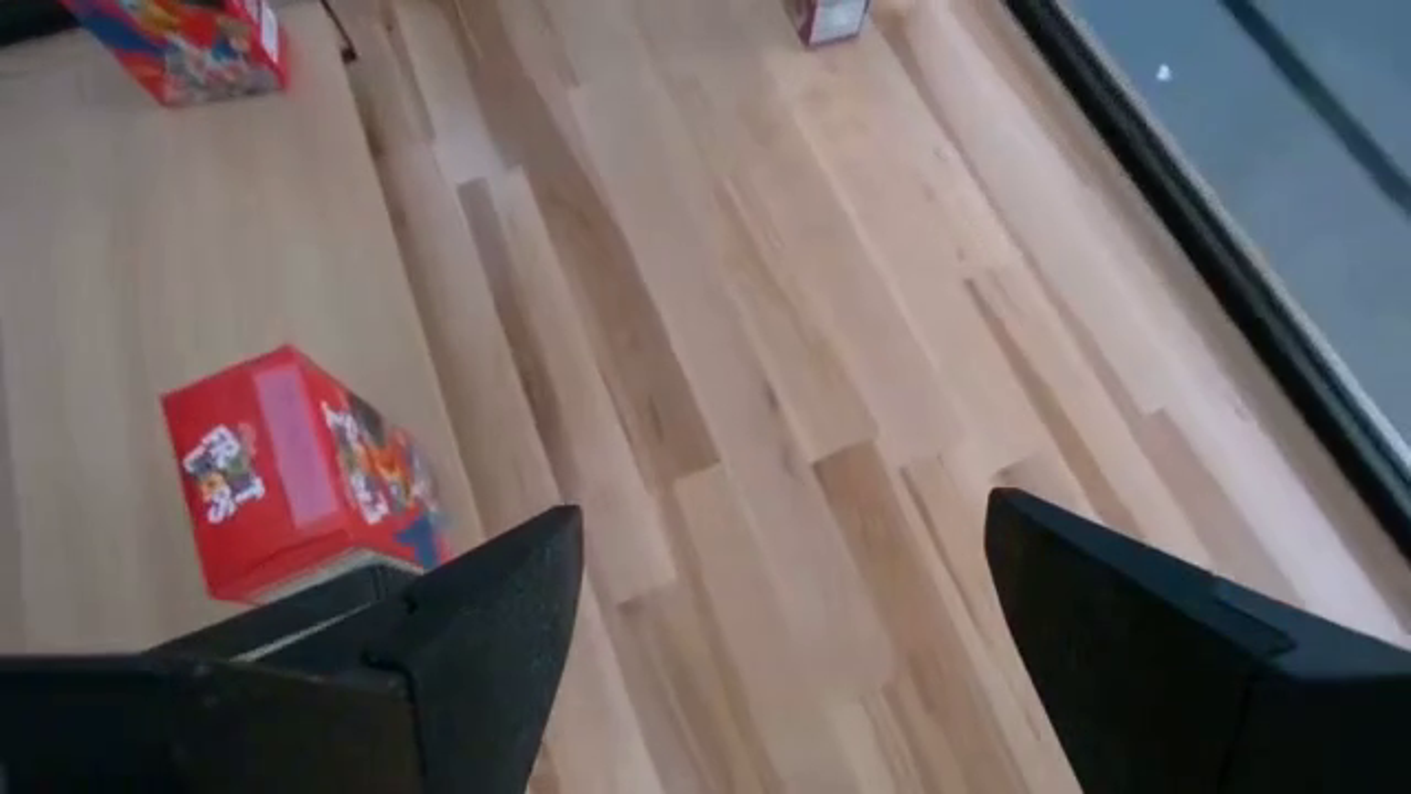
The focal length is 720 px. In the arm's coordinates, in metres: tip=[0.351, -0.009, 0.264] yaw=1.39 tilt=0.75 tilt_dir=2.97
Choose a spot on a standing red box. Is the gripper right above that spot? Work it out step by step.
Standing red box: pixel (298, 477)
Going straight down, the gripper lands at: (746, 638)
Offset right in the picture ≈ -0.142 m
Offset up in the picture ≈ 0.035 m
Picture right, in the arm's axes = (cos(yaw), sin(yaw)) = (cos(1.39), sin(1.39)) = (0.180, 0.984)
Picture up, in the arm's axes = (-sin(yaw), cos(yaw)) = (-0.984, 0.180)
Move = offset right × picture right + offset up × picture up = -0.142 × (0.180, 0.984) + 0.035 × (-0.984, 0.180) = (-0.060, -0.133) m
Target = tip + move = (0.351, -0.009) + (-0.060, -0.133) = (0.291, -0.142) m
Length of the move = √((-0.060)² + (-0.133)²) = 0.146 m
Lined up (within 0.02 m)? 0.146 ≥ 0.02, so no
